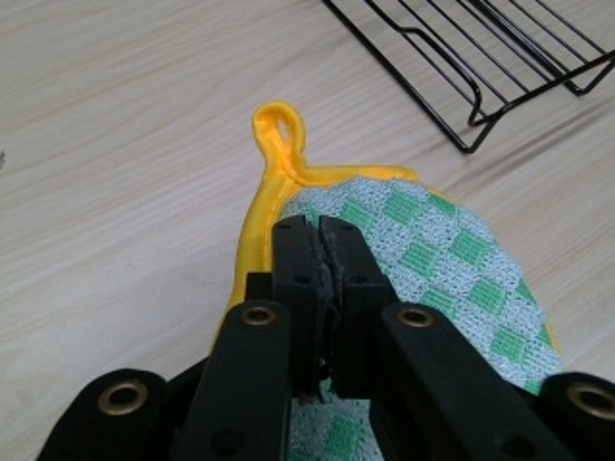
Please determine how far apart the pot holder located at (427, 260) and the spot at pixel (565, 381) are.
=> My estimate is 0.074 metres.
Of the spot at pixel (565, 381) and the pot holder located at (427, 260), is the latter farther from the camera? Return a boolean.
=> true
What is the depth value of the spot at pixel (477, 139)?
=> Roughly 0.269 metres.
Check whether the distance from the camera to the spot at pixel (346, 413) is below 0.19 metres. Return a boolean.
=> true
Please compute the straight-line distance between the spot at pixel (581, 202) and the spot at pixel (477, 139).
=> It comes to 0.076 metres.
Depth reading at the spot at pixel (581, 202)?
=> 0.273 metres from the camera.
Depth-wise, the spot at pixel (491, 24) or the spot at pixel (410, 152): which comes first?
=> The nearer one is the spot at pixel (410, 152).
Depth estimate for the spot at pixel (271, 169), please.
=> Around 0.160 metres.
